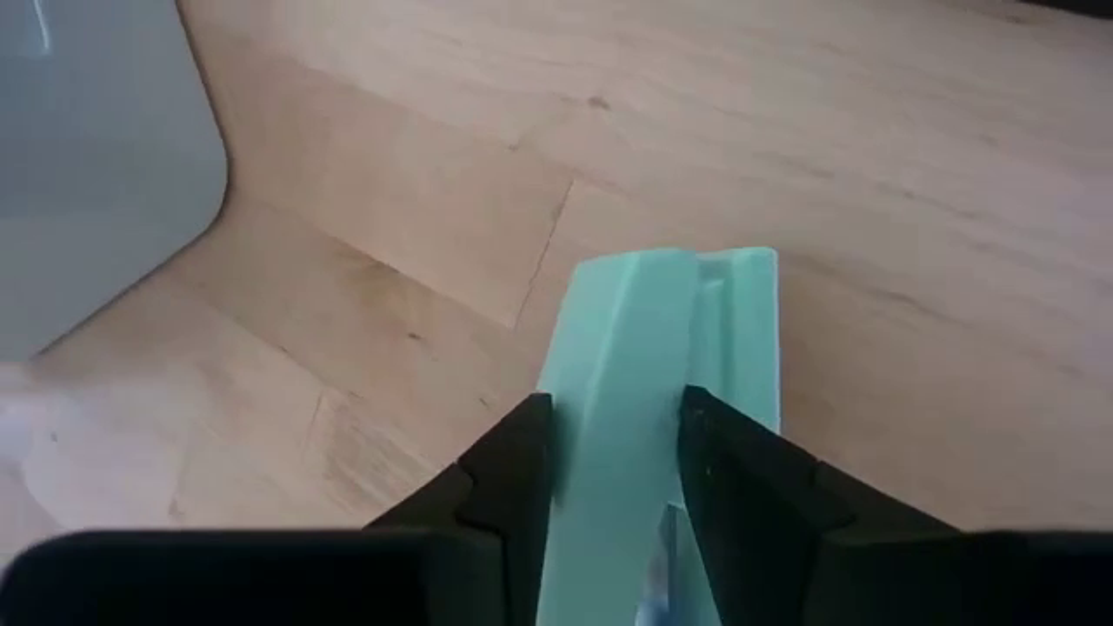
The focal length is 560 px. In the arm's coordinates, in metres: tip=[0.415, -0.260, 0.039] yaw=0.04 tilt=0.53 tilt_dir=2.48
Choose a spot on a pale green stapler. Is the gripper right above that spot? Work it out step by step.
Pale green stapler: pixel (670, 376)
Where the gripper would land: (614, 411)
Offset right in the image ~ 0.010 m
Offset up in the image ~ 0.008 m
Image right, in the arm's axes = (cos(yaw), sin(yaw)) = (cos(0.04), sin(0.04)) = (0.999, 0.040)
Image up, in the arm's axes = (-sin(yaw), cos(yaw)) = (-0.040, 0.999)
Move = offset right * image right + offset up * image up = 0.010 * (0.999, 0.040) + 0.008 * (-0.040, 0.999) = (0.010, 0.008) m
New position = tip + move = (0.415, -0.260) + (0.010, 0.008) = (0.425, -0.252) m
Length of the move = sqrt(0.010**2 + 0.008**2) = 0.013 m
Lined up (within 0.02 m)? 0.013 < 0.02, so yes
